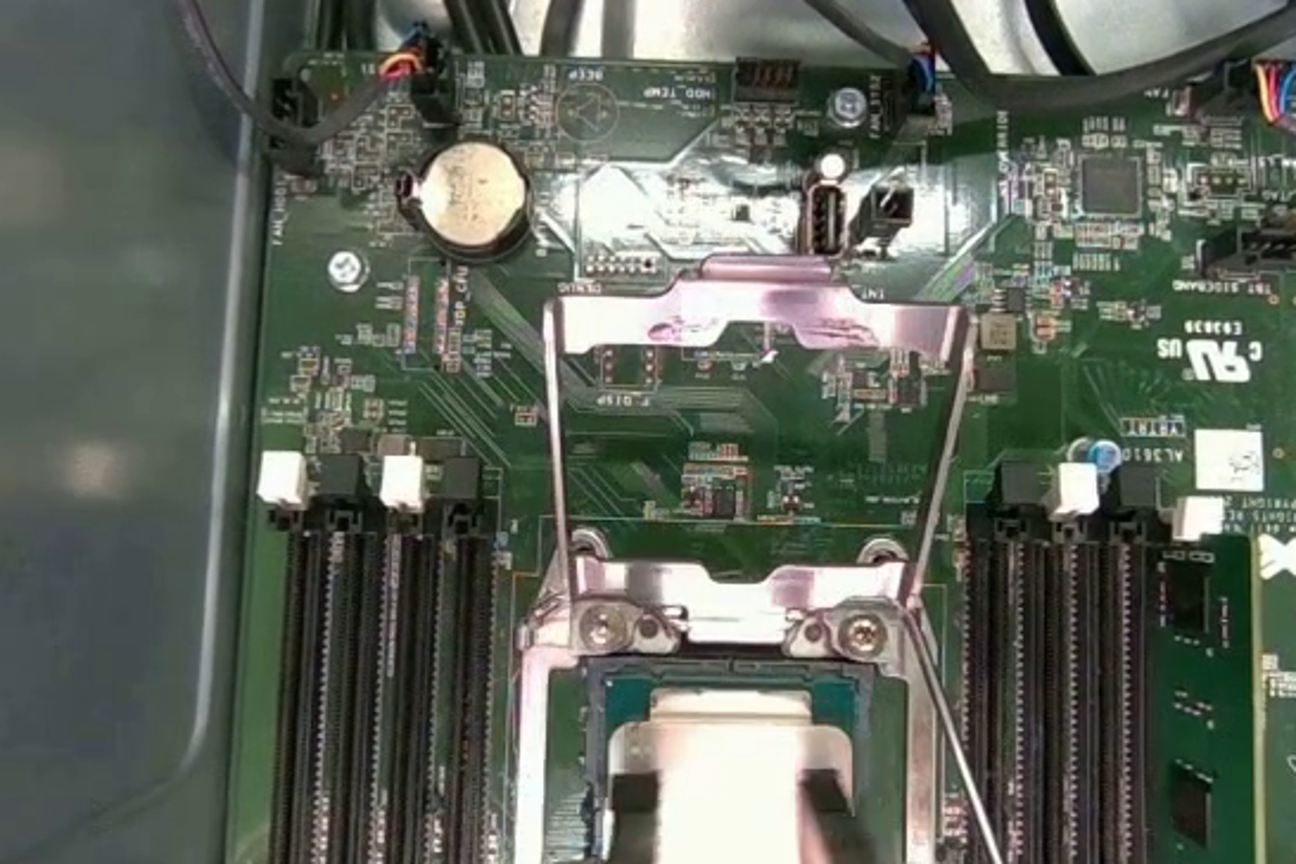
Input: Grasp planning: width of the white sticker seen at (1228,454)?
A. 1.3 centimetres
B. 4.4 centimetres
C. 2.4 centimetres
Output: A.
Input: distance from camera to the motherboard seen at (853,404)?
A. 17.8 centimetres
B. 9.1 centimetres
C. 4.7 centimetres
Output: A.
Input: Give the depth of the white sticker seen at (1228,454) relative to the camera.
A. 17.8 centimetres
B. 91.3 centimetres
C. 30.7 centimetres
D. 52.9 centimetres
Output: A.
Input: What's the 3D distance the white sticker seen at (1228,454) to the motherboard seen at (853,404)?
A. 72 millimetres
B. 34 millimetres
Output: A.
